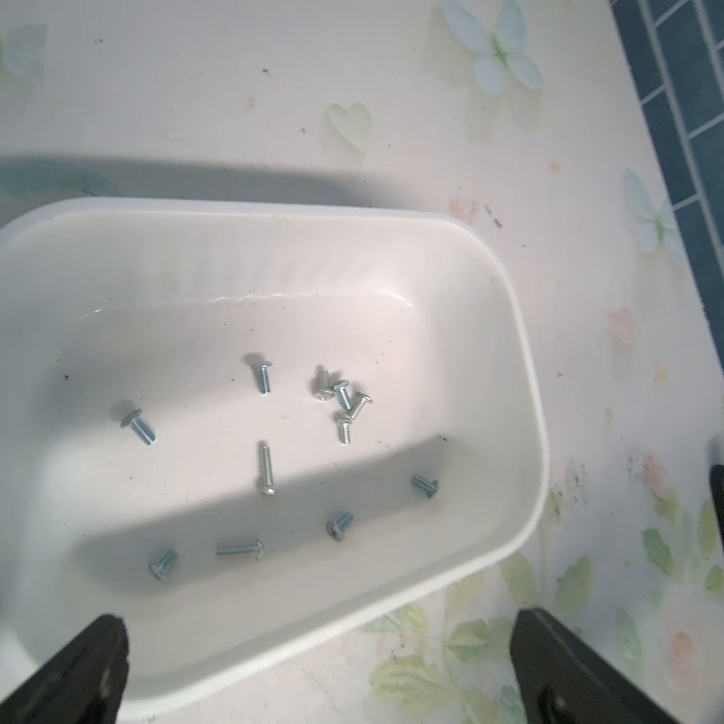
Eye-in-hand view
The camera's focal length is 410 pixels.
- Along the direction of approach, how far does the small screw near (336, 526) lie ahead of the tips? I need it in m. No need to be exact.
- 0.11 meters
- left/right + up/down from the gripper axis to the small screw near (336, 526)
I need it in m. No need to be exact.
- 0.01 meters right and 0.08 meters down
